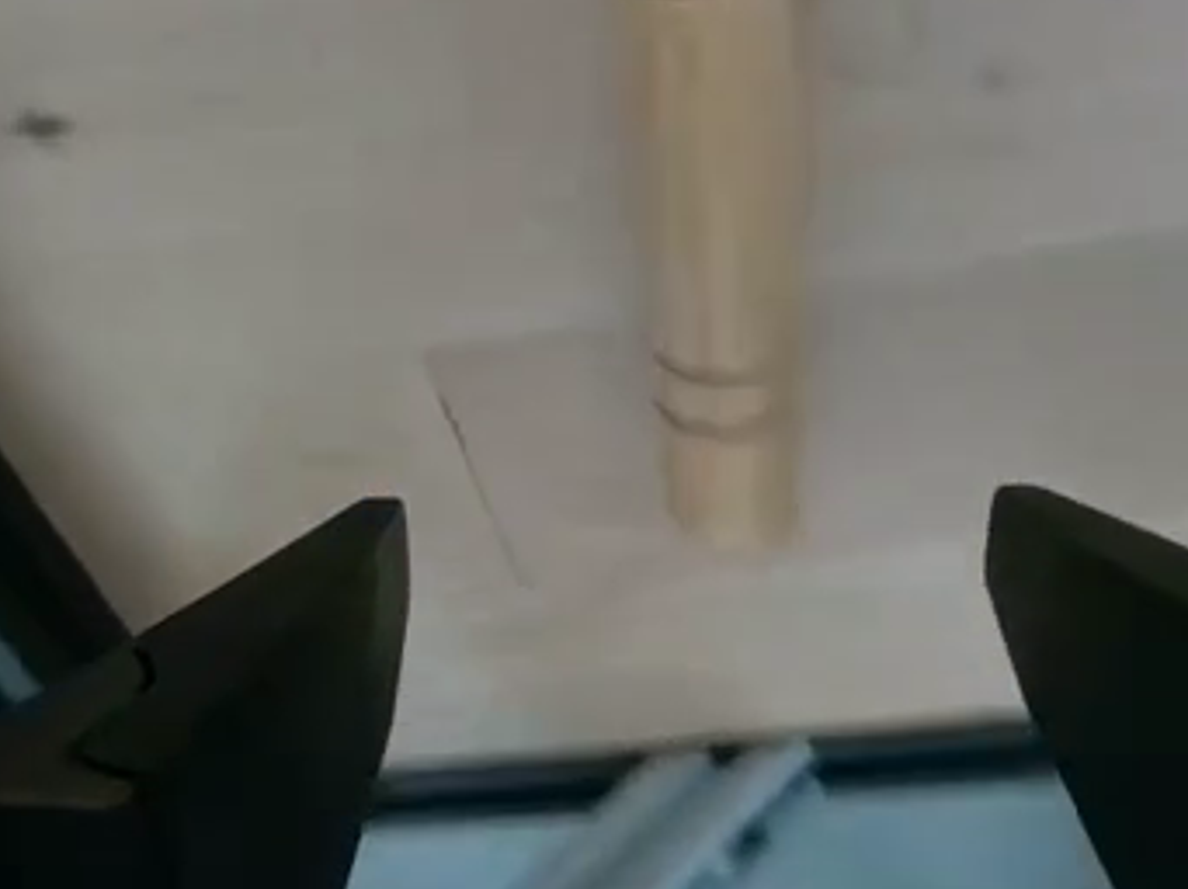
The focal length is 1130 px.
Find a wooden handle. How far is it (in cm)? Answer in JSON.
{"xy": [706, 98], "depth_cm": 12.1}
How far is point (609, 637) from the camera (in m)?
0.190
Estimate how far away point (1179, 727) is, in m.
0.077
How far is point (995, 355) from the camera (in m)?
0.148
